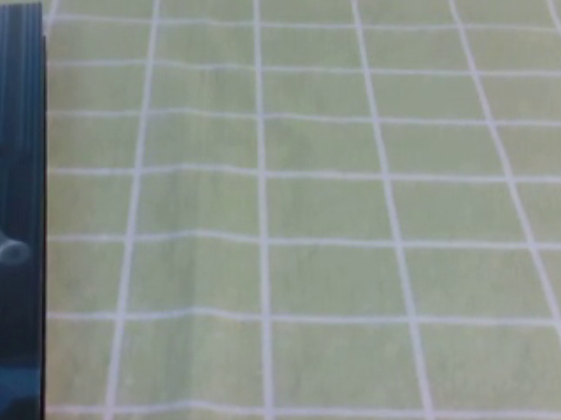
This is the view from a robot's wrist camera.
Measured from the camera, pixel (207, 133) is 440 mm away.
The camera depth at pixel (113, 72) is 474 mm.
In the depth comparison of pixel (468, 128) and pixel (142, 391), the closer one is pixel (142, 391).
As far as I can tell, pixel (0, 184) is 391 mm from the camera.
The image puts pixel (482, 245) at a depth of 396 mm.
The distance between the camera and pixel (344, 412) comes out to 325 mm.
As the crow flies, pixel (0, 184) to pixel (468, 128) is 197 mm.
